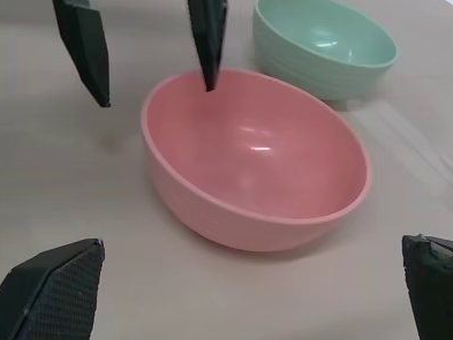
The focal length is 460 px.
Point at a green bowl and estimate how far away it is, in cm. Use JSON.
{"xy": [311, 58], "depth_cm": 34.9}
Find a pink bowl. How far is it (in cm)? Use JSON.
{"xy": [257, 165], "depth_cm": 30.1}
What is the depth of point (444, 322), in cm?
8.1
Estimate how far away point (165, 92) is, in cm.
26.7
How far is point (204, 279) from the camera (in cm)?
24.2
